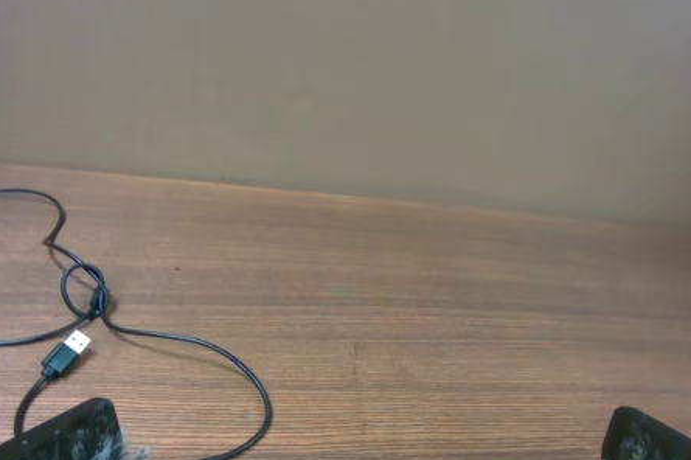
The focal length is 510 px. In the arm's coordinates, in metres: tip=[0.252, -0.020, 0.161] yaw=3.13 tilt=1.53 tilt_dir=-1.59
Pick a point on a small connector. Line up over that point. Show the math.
Small connector: at (59, 362)
Spot straight below the gripper: below the image
Gap right in the image ≈ -0.169 m
Gap up in the image ≈ 0.173 m
Image right, in the arm's axes = (cos(yaw), sin(yaw)) = (cos(3.13), sin(3.13)) = (-1.000, 0.012)
Image up, in the arm's axes = (-sin(yaw), cos(yaw)) = (-0.012, -1.000)
Move = gap right × image right + gap up × image up = -0.169 × (-1.000, 0.012) + 0.173 × (-0.012, -1.000) = (0.167, -0.175) m
New position = tip + move = (0.252, -0.020) + (0.167, -0.175) = (0.419, -0.195) m
Length of the move = √(0.167² + (-0.175)²) = 0.242 m
Lined up already (within 0.02 m)? 0.242 ≥ 0.02, so no
